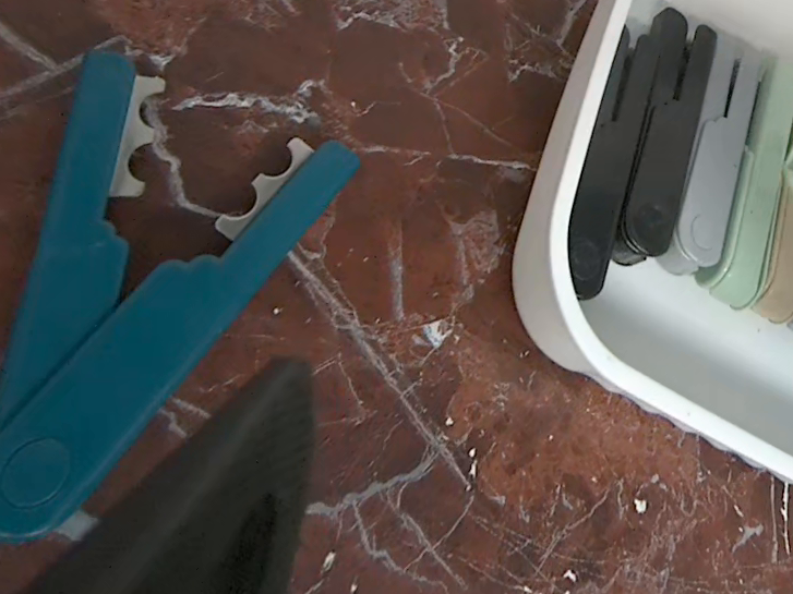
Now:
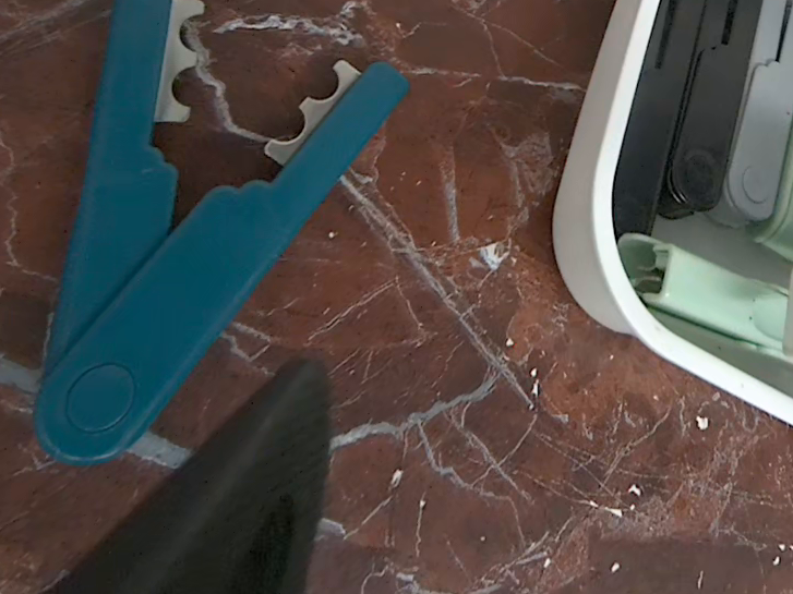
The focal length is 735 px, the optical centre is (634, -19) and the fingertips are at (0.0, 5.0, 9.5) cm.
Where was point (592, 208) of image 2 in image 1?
[550, 252]
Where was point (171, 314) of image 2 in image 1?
[113, 388]
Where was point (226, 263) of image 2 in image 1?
[170, 337]
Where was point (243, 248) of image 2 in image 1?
[188, 323]
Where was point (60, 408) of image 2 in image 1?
out of view
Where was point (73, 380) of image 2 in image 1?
[10, 454]
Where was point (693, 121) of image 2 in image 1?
[645, 172]
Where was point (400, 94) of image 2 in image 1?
[352, 171]
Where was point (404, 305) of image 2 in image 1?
[345, 382]
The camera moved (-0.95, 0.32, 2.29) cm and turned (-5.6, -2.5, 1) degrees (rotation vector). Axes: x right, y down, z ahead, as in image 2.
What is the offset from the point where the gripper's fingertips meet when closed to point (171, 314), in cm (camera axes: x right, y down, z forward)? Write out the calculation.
Match in image 1: (113, 388)
Lens distortion: small, but non-square pixels can throw off triangulation
Depth ~ 22.3 cm
Right of the camera ~ -14.1 cm
Down from the camera ~ 9.5 cm
From the fingertips = (right, down, depth) - fingertips = (-14.1, 9.5, 22.3) - (0.0, 5.0, 9.5) = (-14.1, 4.5, 12.8) cm
If I closed now, would that point be between the fingertips? no
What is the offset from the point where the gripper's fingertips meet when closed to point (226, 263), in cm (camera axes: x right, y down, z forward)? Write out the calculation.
Match in image 1: (170, 337)
Lens distortion: small, but non-square pixels can throw off triangulation
Depth ~ 23.6 cm
Right of the camera ~ -13.2 cm
Down from the camera ~ 8.5 cm
From the fingertips = (right, down, depth) - fingertips = (-13.2, 8.5, 23.6) - (0.0, 5.0, 9.5) = (-13.2, 3.5, 14.1) cm
If I closed now, would that point be between the fingertips? no
